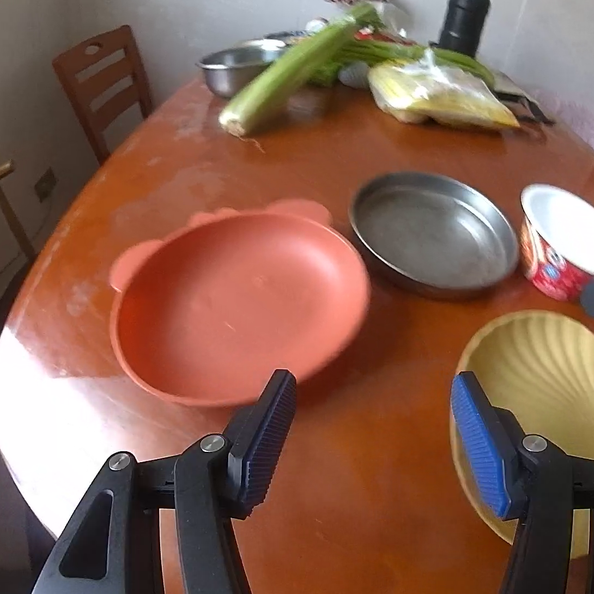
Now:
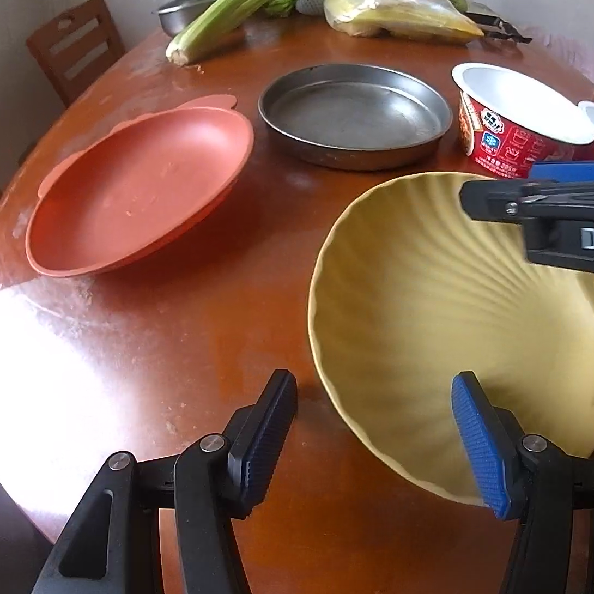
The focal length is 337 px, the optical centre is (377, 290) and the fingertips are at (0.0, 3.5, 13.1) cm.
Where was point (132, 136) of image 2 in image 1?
[218, 233]
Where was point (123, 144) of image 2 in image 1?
[209, 240]
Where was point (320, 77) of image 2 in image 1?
[393, 183]
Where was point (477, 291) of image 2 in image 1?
[533, 405]
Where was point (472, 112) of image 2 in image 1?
[538, 246]
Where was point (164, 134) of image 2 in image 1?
[256, 238]
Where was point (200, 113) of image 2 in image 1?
[296, 222]
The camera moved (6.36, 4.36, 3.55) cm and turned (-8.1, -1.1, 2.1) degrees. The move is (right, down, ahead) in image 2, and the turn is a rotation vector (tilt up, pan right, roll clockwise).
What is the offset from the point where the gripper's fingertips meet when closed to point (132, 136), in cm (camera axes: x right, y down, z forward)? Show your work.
Match in image 1: (218, 233)
Lens distortion: too large to triangulate
Depth: about 17.1 cm
Right of the camera: about -17.2 cm
Down from the camera: about -10.8 cm
Offset = (right, down, depth) - fingertips = (-17.2, -10.8, 17.1) - (0.0, 3.5, 13.1) = (-17.2, -14.3, 4.0) cm
Between the fingers? no
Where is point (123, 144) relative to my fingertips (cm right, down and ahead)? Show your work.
Match in image 1: (209, 240)
Lens distortion: too large to triangulate
Depth: about 16.9 cm
Right of the camera: about -17.8 cm
Down from the camera: about -10.2 cm
Offset = (right, down, depth) - fingertips = (-17.8, -10.2, 16.9) - (0.0, 3.5, 13.1) = (-17.8, -13.7, 3.8) cm
Between the fingers? no
